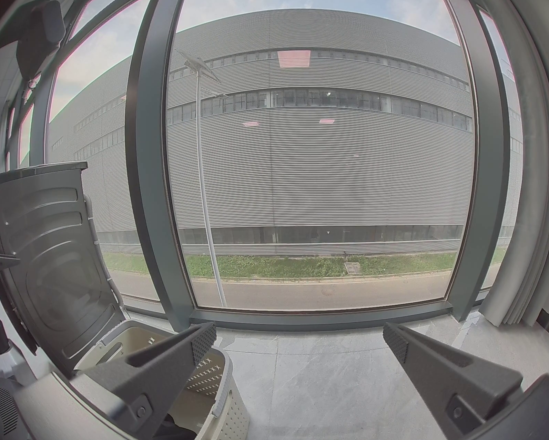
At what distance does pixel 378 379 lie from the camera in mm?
435

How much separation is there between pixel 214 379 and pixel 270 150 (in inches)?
30.08

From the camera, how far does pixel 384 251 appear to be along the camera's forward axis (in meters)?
0.69

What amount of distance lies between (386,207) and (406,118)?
38.0 cm

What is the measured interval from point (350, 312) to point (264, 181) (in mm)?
739

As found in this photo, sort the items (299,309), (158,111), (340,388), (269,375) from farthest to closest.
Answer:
(299,309), (158,111), (269,375), (340,388)

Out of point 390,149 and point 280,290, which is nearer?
point 390,149

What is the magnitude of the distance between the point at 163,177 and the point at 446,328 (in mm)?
1514

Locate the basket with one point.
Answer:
[223,398]

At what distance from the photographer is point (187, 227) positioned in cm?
76.6

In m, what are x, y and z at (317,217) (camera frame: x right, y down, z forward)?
(0.169, -0.011, 0.693)

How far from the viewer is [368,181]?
2.080 feet

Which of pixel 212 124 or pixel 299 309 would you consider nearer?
pixel 212 124

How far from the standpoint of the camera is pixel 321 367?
21.37 inches

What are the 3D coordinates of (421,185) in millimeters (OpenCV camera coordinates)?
(615, -158, 605)

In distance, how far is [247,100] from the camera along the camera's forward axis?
61.6cm

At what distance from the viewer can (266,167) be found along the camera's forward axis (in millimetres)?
669

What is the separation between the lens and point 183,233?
77.7 centimetres
